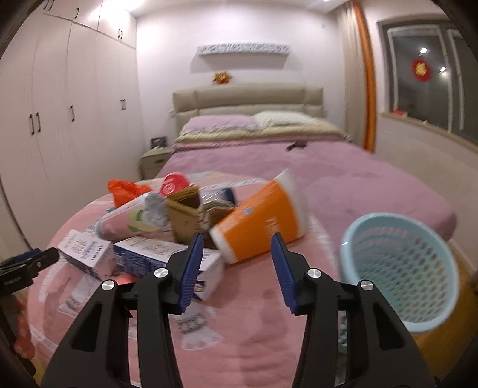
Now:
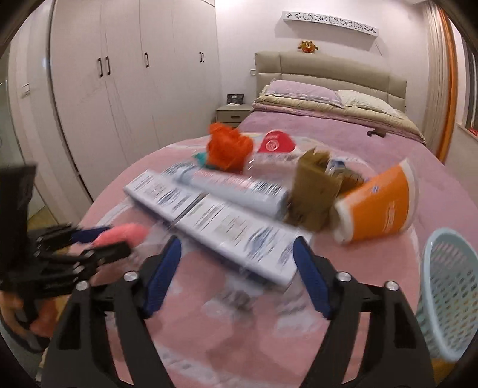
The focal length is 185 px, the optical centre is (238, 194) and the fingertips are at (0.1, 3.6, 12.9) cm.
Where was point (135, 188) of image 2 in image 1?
[64, 247]
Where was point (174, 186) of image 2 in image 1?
[93, 240]
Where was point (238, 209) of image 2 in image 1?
[140, 250]
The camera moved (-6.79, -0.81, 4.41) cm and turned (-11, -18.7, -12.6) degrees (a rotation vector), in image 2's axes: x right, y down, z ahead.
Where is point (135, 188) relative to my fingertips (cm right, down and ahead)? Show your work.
Same point in image 1: (64, 247)
Lens distortion: too large to triangulate
Depth by eye ≈ 25.2 cm
Right of the camera ≈ -16.0 cm
Down from the camera ≈ -0.8 cm
From the fingertips = (right, down, depth) − fingertips = (-16.0, -0.8, 25.2) − (0.1, 3.6, 12.9) = (-16.1, -4.4, 12.3) cm
Would closing now pinch that exact spot? no
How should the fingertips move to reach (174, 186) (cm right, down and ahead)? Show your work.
Same point in image 1: (93, 240)
Lens distortion: too large to triangulate
Depth by eye ≈ 25.2 cm
Right of the camera ≈ -9.2 cm
Down from the camera ≈ -1.1 cm
From the fingertips = (right, down, depth) − fingertips = (-9.2, -1.1, 25.2) − (0.1, 3.6, 12.9) = (-9.3, -4.7, 12.3) cm
Would closing now pinch that exact spot? no
